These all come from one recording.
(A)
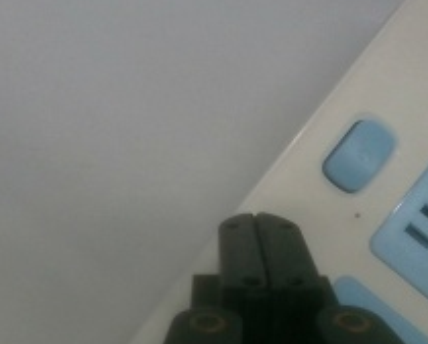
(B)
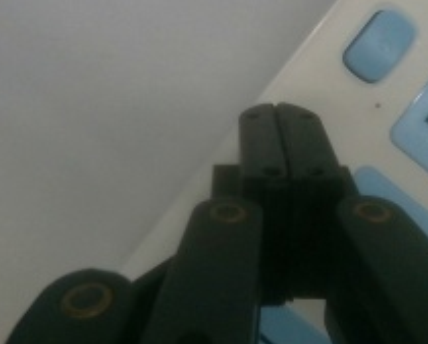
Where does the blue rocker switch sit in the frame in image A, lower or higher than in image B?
Lower
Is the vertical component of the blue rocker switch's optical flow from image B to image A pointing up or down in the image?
Down
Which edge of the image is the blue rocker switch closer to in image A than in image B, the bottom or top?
Bottom
